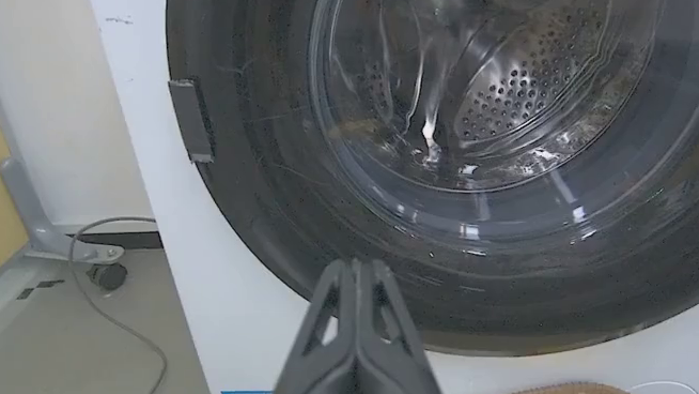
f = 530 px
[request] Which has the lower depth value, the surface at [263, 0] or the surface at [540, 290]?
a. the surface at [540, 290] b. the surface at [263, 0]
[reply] b
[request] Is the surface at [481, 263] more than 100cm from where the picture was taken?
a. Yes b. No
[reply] b
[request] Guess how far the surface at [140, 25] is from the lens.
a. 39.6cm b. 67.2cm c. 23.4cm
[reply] a
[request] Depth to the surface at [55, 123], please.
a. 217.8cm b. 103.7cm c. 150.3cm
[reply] b
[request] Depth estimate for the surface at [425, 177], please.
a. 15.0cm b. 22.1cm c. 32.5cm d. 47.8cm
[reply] d
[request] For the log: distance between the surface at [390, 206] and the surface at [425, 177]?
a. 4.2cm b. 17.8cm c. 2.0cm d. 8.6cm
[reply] a
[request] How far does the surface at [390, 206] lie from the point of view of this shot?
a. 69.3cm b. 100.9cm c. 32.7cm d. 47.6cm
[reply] d
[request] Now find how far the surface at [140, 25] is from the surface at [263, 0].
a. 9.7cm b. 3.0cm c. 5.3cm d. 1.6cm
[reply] a
